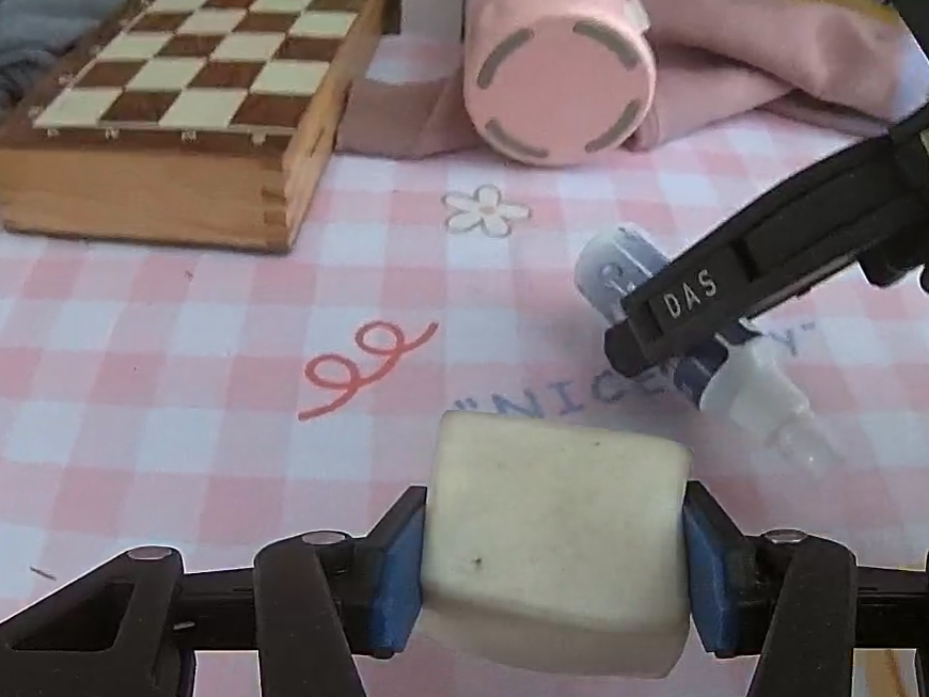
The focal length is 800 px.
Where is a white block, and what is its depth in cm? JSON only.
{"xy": [554, 563], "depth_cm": 12.3}
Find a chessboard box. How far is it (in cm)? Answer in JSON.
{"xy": [144, 183], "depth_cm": 29.2}
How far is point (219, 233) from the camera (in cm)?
31.0
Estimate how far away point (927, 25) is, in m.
0.146
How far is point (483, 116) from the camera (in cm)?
36.2
